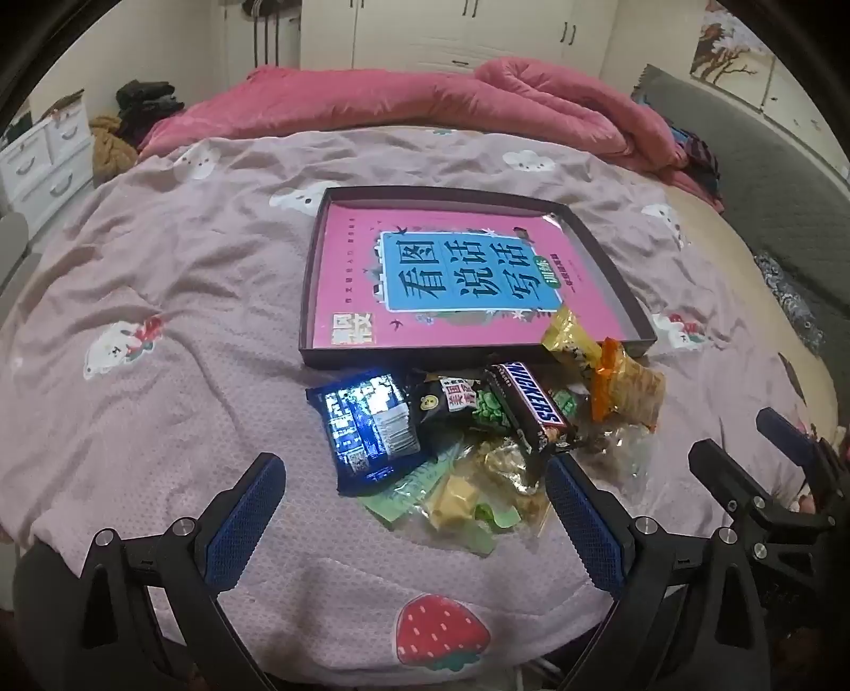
Q1. I'm wondering whether the blue snack at (370, 428) is less wide than 0.026 m. (yes/no)
A1. no

